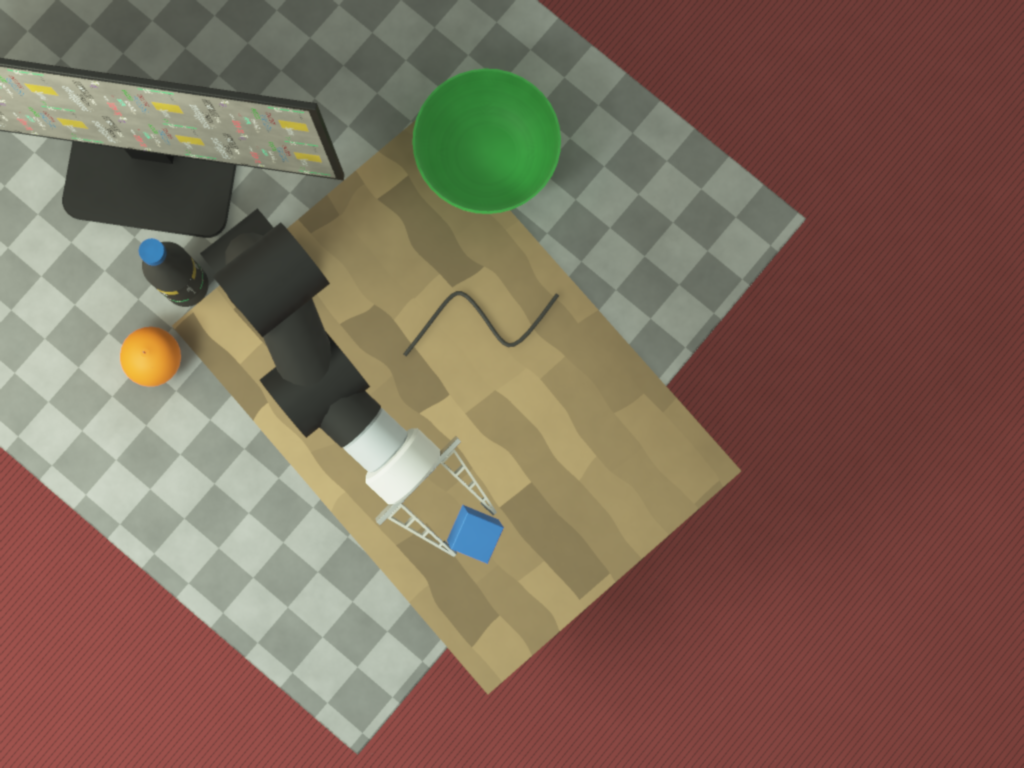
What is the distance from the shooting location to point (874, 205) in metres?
3.00

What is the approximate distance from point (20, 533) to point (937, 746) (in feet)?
5.01

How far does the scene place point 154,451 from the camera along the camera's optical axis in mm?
2341

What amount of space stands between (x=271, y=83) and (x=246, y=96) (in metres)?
0.46

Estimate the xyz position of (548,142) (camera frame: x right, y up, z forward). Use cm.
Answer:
(4.8, 31.7, 235.2)

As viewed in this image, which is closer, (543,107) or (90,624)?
(543,107)

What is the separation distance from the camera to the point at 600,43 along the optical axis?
3029mm

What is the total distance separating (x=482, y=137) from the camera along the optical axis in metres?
2.39

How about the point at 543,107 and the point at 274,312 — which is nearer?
the point at 274,312

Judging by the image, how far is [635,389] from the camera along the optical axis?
2349 millimetres

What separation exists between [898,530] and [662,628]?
0.42 m

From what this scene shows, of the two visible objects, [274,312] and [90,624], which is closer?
[274,312]

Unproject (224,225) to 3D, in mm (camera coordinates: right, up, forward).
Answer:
(-380, 209, 2368)

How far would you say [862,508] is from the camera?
115.53 inches

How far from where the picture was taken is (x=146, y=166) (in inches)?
93.55

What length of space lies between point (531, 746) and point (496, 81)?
111.9 centimetres

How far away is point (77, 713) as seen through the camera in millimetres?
2893
